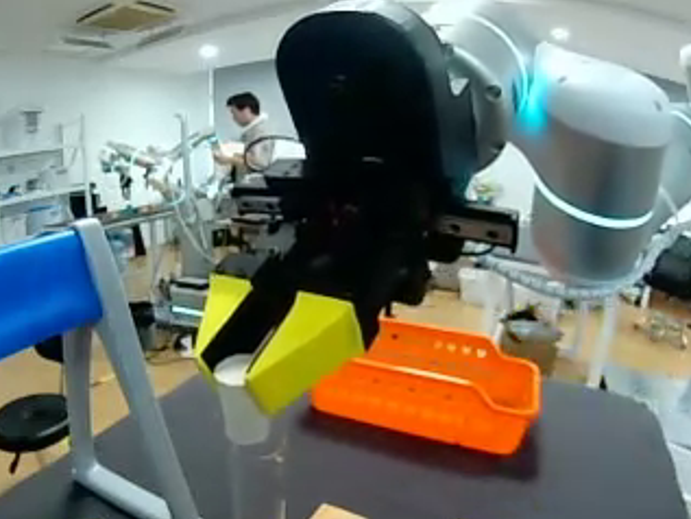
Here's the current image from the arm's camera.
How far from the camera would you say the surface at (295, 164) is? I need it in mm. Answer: 222
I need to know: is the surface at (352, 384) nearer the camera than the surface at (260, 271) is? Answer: no
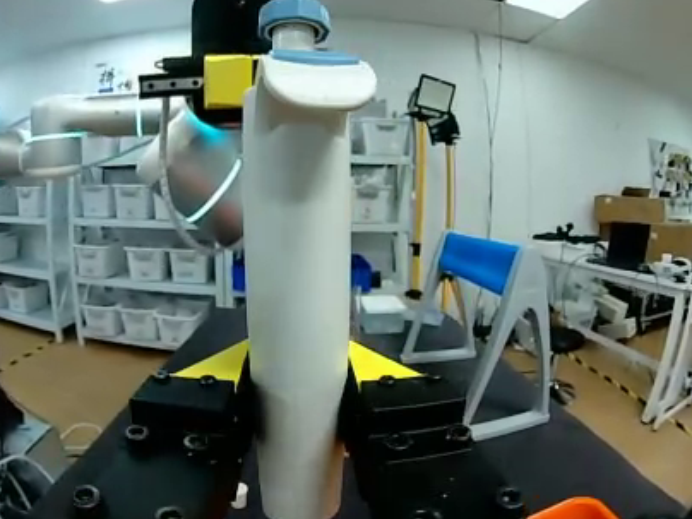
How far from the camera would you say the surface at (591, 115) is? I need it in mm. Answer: 2837
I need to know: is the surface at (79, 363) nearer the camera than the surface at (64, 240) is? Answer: yes
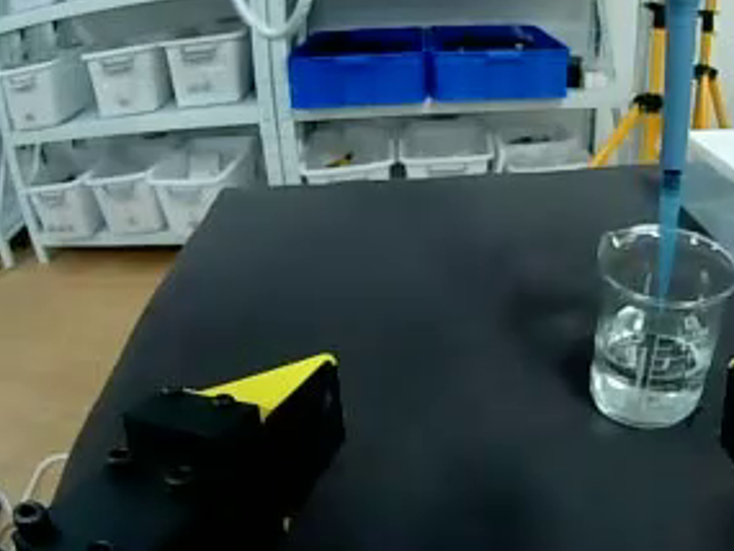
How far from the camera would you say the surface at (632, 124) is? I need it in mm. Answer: 1465
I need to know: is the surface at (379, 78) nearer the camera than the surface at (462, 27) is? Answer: yes
